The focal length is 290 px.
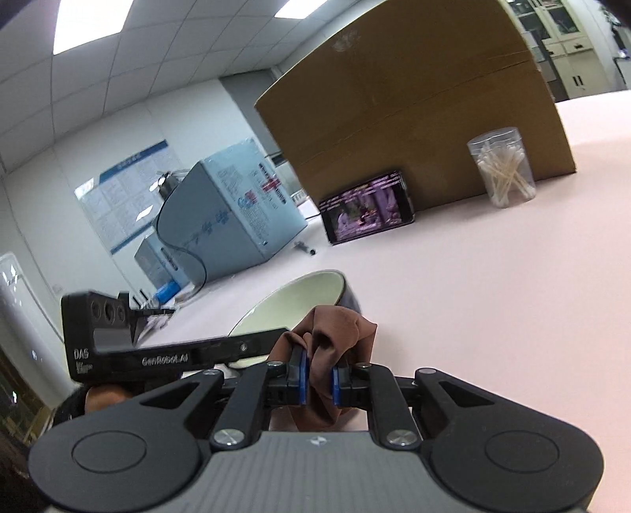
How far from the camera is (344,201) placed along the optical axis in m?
0.45

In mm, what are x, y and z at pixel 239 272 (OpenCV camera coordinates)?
(-201, -22, 751)

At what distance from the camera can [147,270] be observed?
133.9cm

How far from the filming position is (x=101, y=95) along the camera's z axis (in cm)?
182.9

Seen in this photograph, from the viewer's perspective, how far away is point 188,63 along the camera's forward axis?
7.917 feet

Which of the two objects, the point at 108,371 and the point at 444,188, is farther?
the point at 444,188

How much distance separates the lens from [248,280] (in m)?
0.63

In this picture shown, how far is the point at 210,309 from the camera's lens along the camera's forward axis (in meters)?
0.60

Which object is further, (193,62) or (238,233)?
(193,62)

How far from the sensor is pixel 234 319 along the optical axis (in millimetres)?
459

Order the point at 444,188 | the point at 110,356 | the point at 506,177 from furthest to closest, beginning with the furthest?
the point at 444,188, the point at 506,177, the point at 110,356

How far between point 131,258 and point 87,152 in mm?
1263

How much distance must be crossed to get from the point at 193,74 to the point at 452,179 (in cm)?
376.7

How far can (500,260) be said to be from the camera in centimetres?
21.3

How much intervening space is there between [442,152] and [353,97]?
14.2cm

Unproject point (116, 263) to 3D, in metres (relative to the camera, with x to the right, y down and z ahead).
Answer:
(-1.863, -0.160, 2.297)

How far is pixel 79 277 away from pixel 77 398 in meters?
2.65

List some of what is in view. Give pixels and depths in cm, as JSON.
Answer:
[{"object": "light blue carton", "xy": [232, 212], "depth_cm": 62.4}, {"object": "bunched brown cloth", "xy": [335, 336], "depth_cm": 11.4}]
